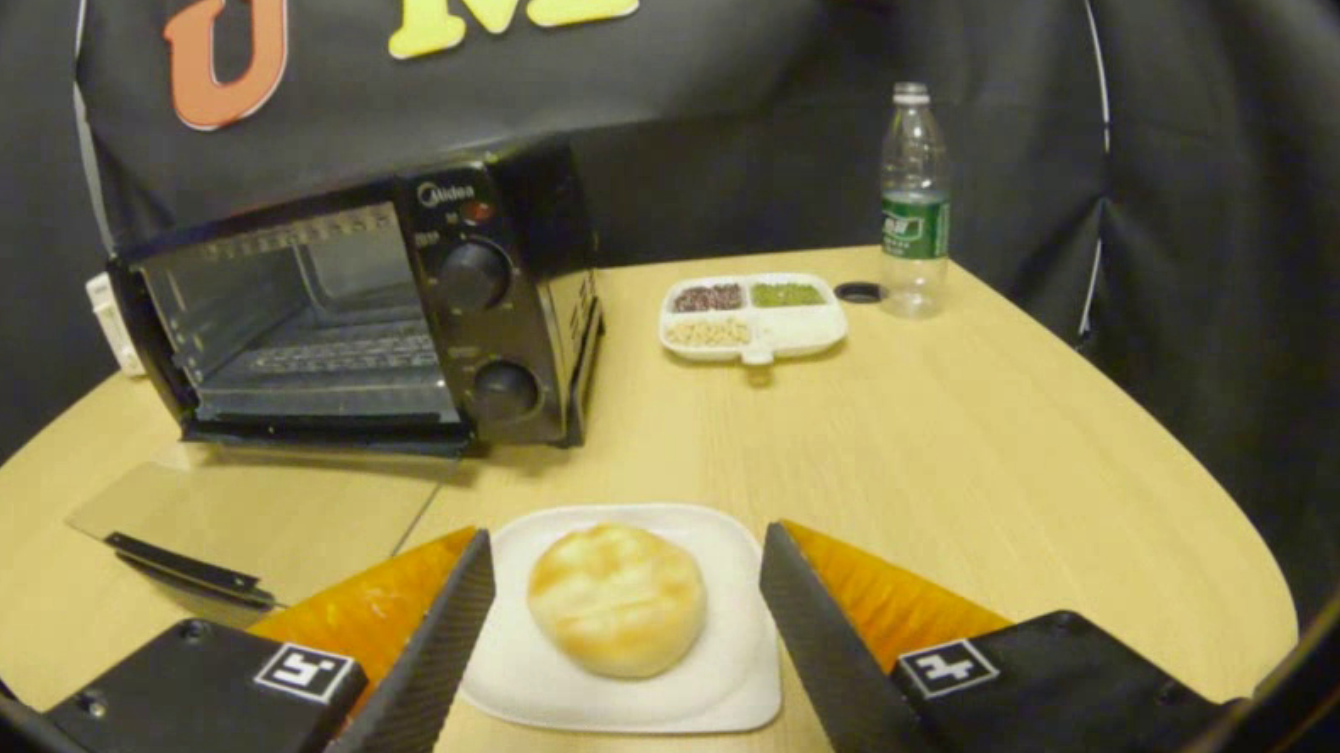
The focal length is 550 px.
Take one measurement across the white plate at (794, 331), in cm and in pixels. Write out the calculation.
Actual size ≈ 15.5 cm
Edge pixels: (660, 326), (841, 313)
Size in the image = √((841 - 660)² + (326 - 313)²) = 181 px
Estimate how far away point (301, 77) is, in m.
0.650
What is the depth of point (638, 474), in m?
0.311
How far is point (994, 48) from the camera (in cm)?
53.6
